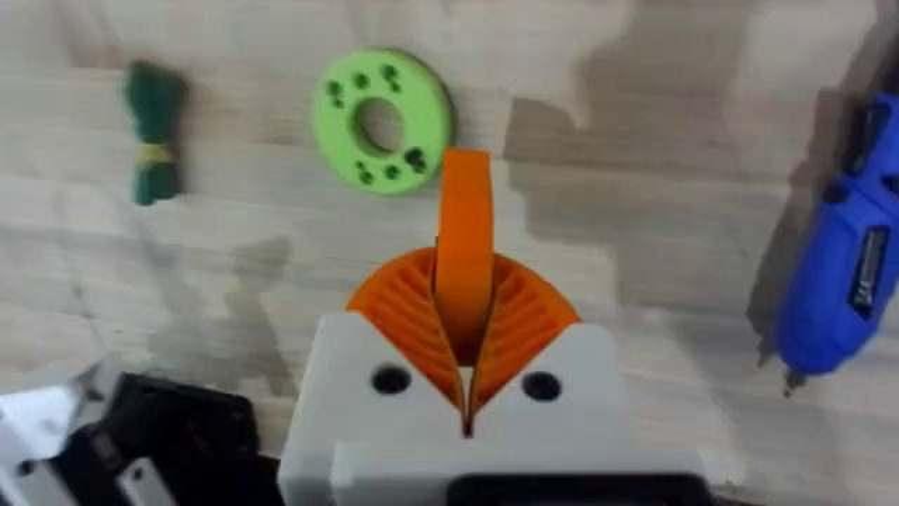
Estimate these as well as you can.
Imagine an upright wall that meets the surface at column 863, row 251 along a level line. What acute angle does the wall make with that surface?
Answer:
80°.
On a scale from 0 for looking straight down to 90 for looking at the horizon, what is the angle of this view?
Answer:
29°.
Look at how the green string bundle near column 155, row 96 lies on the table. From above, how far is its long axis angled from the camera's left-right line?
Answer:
85°.
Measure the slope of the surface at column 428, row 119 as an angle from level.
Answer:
2°.
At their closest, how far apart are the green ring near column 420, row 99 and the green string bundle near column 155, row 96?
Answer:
0.11 m.
